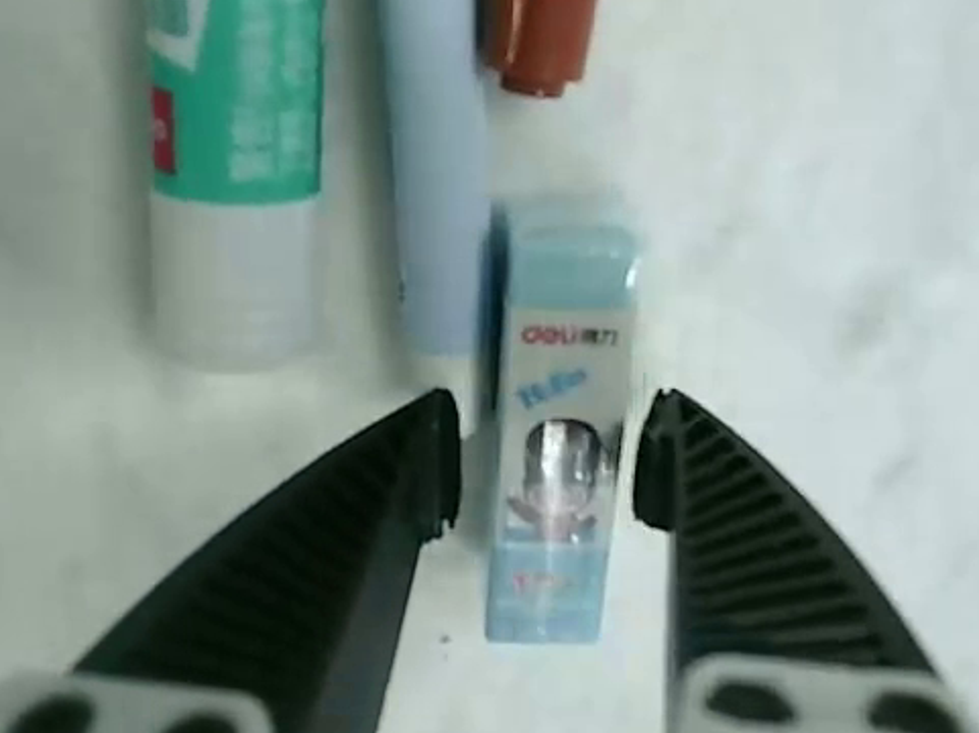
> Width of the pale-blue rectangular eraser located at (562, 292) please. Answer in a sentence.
Width-wise, the pale-blue rectangular eraser located at (562, 292) comes in at 2.0 centimeters.
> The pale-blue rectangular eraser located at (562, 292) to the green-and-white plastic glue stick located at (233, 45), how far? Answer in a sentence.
The estimated distance from the green-and-white plastic glue stick located at (233, 45) to the pale-blue rectangular eraser located at (562, 292) is 5.7 centimeters.
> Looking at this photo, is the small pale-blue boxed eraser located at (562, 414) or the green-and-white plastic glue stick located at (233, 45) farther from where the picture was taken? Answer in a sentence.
Between the small pale-blue boxed eraser located at (562, 414) and the green-and-white plastic glue stick located at (233, 45), the more distant from the lens is the small pale-blue boxed eraser.
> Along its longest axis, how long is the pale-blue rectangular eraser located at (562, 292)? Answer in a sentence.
In the real world, the longest dimension of the pale-blue rectangular eraser located at (562, 292) is about 7.8 centimeters.
